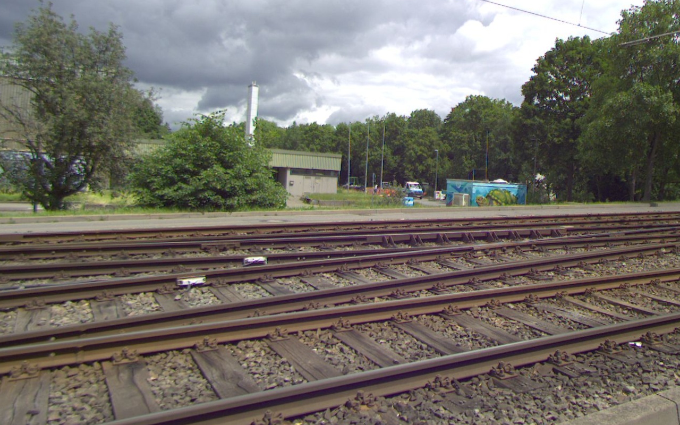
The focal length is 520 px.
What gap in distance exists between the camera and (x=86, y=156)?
2151 cm

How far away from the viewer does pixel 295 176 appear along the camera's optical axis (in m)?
55.3

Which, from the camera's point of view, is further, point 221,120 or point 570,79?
point 570,79

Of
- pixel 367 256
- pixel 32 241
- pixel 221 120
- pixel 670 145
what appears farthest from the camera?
pixel 670 145

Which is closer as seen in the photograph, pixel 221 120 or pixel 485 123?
pixel 221 120

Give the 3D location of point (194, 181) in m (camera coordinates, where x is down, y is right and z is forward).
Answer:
(-0.87, -4.16, 15.84)

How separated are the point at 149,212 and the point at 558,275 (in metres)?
11.5

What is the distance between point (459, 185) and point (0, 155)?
20998mm

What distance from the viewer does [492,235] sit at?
1062 cm

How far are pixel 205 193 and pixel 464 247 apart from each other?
919cm

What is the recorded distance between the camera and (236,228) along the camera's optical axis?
11147 millimetres

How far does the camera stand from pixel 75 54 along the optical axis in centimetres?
1986

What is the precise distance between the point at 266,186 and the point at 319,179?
38.7 meters

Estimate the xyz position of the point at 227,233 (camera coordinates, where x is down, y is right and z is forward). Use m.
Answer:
(0.35, -1.95, 9.64)

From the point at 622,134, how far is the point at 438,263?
23.7 meters

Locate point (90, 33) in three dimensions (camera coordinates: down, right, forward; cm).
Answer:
(-663, -948, 2108)

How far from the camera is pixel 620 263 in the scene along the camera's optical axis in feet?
26.4

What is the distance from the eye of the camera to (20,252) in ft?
26.9

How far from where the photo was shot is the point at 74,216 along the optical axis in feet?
47.1

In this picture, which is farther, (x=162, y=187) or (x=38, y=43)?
(x=38, y=43)

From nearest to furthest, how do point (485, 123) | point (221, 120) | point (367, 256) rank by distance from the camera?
1. point (367, 256)
2. point (221, 120)
3. point (485, 123)

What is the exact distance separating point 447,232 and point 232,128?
981 cm

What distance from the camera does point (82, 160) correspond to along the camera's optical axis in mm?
21466
